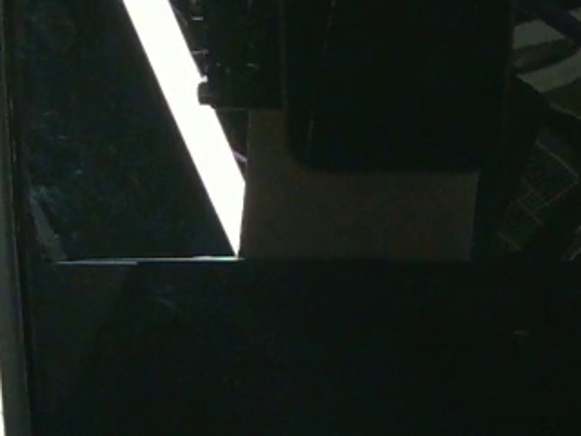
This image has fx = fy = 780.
the surface at (298, 173) distance from lens: 76 mm
the surface at (20, 220) range from camera: 78 mm
the surface at (382, 135) depth: 75 mm
the surface at (465, 2) depth from viewpoint: 72 mm
3D distance between the surface at (465, 2) and the surface at (118, 253): 41 mm
the surface at (258, 175) depth (from camera): 76 mm
camera-to-surface at (358, 320) distance: 78 mm
the surface at (118, 253) camera range: 78 mm
